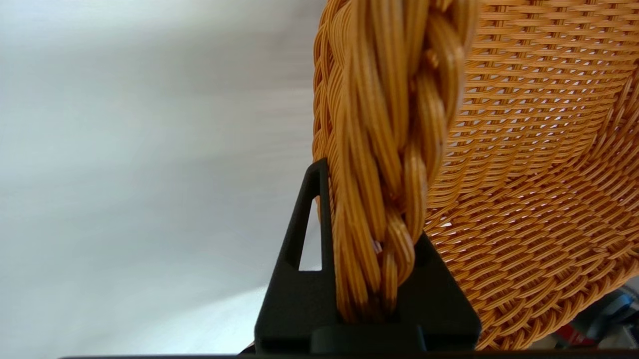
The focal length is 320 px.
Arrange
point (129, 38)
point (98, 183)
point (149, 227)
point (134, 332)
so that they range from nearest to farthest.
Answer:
point (129, 38), point (98, 183), point (149, 227), point (134, 332)

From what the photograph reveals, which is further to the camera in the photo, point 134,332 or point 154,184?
point 134,332

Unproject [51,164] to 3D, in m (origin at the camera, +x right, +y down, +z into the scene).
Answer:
(-0.138, -0.010, 0.161)

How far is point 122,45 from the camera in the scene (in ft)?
0.503

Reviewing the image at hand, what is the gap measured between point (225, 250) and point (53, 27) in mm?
151

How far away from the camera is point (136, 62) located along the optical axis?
0.158 meters

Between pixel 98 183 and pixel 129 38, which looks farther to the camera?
pixel 98 183

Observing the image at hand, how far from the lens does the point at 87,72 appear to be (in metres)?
0.151

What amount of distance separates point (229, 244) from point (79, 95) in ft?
0.400

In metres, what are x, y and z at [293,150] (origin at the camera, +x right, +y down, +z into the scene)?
(-0.021, -0.022, 0.214)

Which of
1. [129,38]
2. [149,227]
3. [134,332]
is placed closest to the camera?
[129,38]

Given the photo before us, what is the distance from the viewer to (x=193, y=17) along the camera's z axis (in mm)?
161

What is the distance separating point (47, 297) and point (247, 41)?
18.8cm

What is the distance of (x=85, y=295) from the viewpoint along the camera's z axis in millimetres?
195

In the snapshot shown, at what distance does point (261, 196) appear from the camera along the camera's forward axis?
0.219m

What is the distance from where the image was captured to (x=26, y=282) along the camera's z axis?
0.178 meters

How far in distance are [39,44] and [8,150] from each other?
0.173 ft

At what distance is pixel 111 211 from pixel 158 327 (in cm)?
9.8

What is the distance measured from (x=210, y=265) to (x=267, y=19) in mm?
162

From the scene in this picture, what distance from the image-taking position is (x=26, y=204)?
16.3 centimetres

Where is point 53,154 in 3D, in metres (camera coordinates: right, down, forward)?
(-0.135, -0.015, 0.159)

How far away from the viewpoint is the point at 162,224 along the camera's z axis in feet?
0.650
